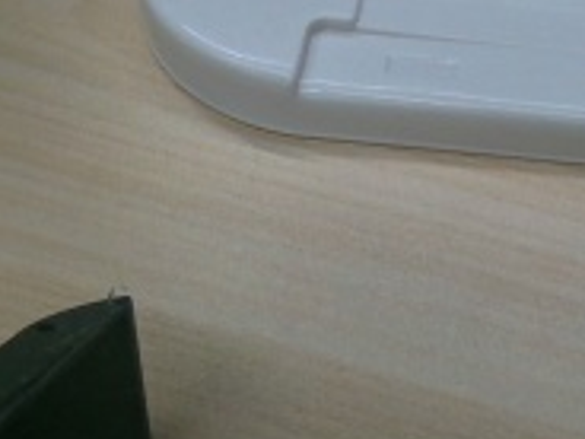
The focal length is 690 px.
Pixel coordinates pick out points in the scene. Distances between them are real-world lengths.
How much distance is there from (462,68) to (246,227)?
0.146 feet

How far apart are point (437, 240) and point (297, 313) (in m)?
0.025

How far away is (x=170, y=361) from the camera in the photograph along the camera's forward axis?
0.349 feet

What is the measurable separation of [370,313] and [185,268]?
0.101 ft

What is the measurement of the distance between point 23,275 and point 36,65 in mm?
46

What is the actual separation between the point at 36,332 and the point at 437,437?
2.08 inches

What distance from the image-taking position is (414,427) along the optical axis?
0.095 meters

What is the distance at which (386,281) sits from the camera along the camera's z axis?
0.107 metres

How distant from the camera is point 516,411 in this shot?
93mm

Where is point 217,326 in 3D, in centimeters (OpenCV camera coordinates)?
(-1.1, 1.6, 10.8)

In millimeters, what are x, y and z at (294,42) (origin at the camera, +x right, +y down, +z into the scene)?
(1, -29, 121)

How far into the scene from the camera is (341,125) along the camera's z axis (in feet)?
0.396

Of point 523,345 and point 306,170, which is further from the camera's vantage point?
point 306,170

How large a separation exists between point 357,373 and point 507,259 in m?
0.030

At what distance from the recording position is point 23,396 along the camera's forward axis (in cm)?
6.2

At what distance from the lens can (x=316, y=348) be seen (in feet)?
0.340

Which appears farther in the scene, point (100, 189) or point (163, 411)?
point (100, 189)

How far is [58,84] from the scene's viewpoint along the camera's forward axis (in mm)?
141

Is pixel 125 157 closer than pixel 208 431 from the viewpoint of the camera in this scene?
No

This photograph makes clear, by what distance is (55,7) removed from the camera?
0.152m

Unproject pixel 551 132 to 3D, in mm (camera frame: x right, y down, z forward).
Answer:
(43, -15, 110)
